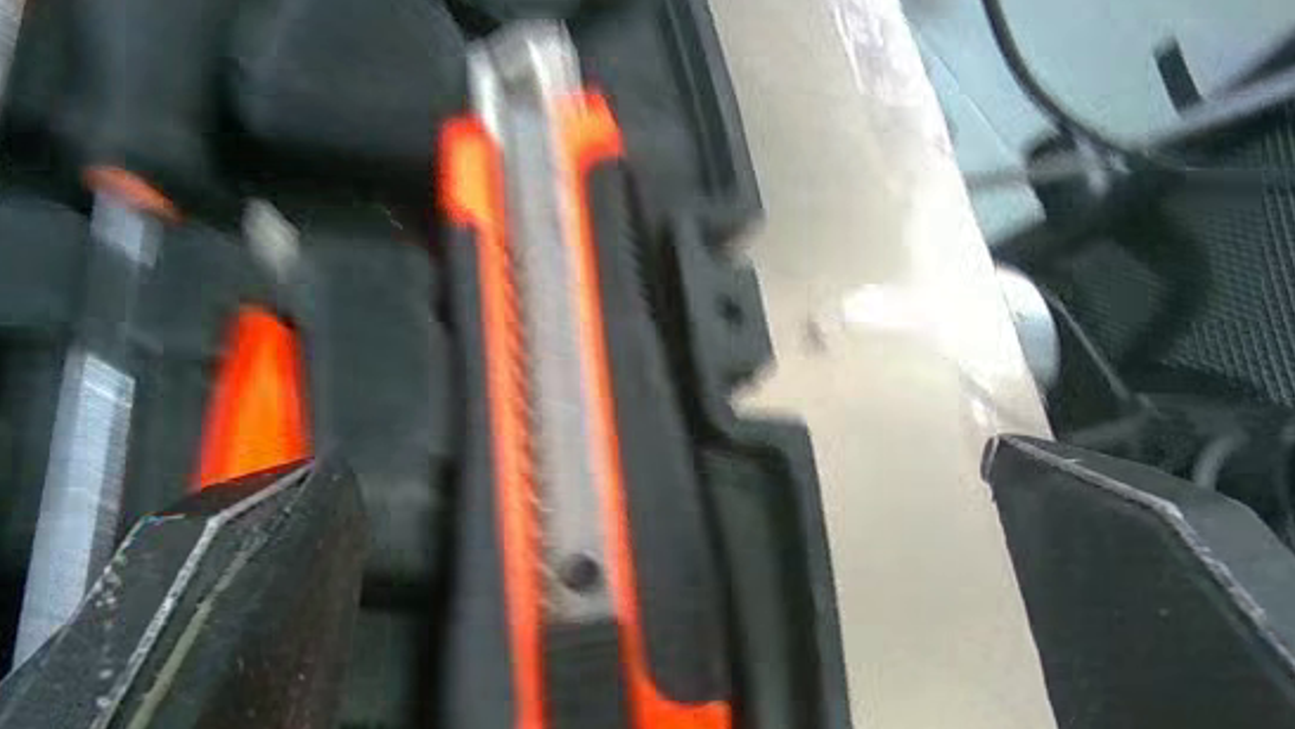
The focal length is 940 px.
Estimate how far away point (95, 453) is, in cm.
11.8
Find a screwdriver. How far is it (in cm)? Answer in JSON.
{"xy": [588, 720], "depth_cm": 11.9}
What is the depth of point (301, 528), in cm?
8.0
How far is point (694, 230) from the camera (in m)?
0.153
